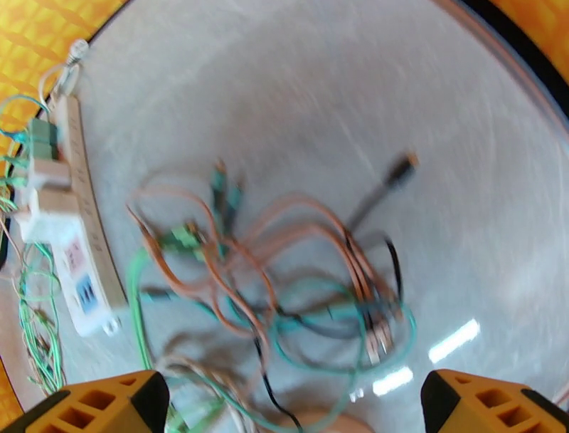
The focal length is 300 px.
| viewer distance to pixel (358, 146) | 0.206 meters |
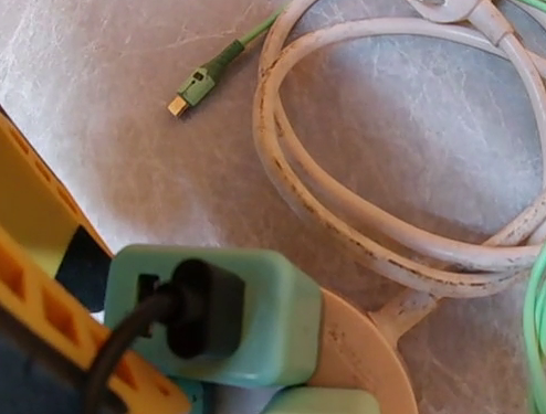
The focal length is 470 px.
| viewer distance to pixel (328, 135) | 0.166 meters |
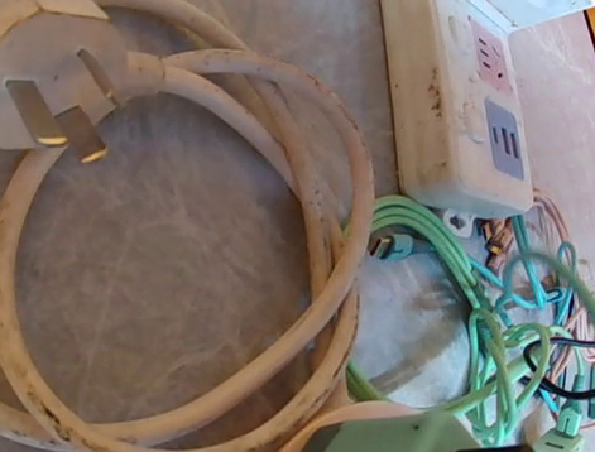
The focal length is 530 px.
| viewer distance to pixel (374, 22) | 0.223 meters |
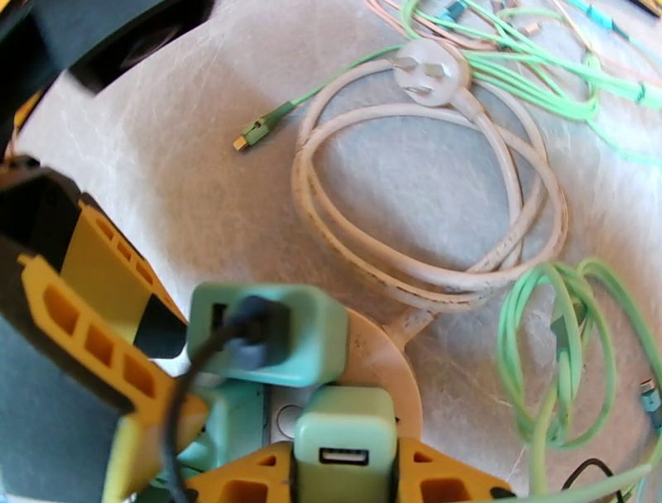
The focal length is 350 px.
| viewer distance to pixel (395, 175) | 0.164 meters |
